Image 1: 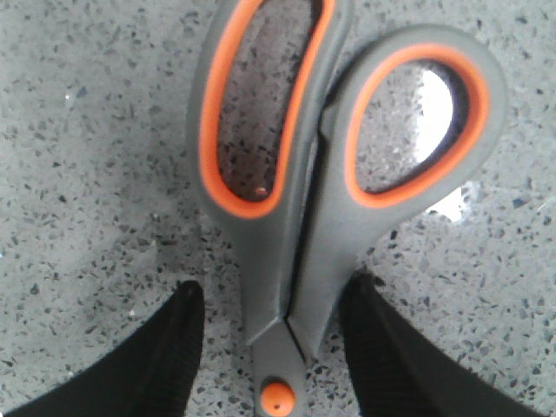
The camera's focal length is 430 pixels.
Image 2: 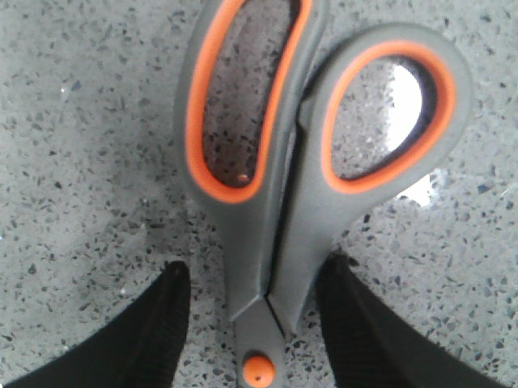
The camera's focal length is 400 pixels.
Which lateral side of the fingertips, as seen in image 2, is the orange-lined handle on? right
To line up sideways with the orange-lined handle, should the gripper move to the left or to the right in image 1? right
